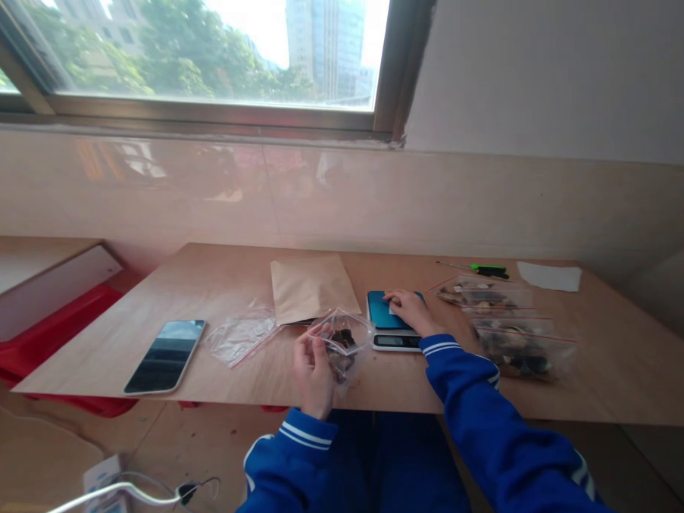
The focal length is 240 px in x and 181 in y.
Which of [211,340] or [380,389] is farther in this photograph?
[211,340]

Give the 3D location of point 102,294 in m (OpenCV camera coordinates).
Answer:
(-0.769, 0.165, 0.789)

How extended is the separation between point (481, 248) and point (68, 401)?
1.437 meters

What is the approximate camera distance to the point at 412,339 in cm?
46.3

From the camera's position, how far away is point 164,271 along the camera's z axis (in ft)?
2.159

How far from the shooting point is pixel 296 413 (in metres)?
0.294

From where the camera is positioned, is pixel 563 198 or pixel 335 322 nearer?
pixel 335 322

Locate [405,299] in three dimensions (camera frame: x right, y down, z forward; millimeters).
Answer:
(121, 109, 453)

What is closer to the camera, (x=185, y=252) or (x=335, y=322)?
(x=335, y=322)

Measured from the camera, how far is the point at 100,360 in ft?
1.371

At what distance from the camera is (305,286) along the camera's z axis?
544mm

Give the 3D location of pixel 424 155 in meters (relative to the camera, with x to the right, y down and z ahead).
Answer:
(0.185, -0.300, 0.550)

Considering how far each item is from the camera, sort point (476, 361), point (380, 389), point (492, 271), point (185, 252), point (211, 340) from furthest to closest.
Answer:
point (185, 252) → point (492, 271) → point (211, 340) → point (380, 389) → point (476, 361)

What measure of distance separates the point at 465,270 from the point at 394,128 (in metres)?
0.502

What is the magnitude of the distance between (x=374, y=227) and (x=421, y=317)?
1.257 ft

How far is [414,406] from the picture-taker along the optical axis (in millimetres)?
376

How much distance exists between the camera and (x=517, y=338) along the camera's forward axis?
1.445ft

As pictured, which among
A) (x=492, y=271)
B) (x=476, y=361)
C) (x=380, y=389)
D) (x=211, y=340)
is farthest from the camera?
(x=492, y=271)

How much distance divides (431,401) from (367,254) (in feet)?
1.695

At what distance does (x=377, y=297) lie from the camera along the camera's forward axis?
0.544 meters

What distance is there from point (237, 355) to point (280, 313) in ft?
0.391

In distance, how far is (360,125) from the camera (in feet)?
1.700

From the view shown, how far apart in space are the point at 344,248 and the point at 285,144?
0.383 meters
